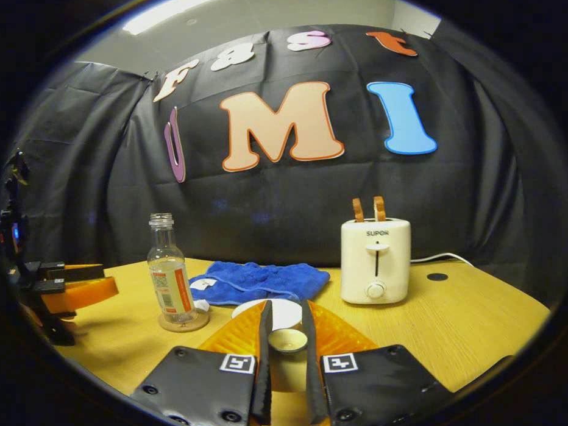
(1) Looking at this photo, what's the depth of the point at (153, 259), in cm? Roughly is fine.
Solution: ~24 cm
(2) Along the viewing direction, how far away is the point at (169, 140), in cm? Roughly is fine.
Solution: ~69 cm
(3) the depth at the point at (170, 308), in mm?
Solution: ~238 mm
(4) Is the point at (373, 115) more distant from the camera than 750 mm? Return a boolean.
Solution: False
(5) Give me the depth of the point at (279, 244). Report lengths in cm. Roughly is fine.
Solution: ~62 cm
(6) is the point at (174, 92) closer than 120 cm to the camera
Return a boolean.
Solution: True
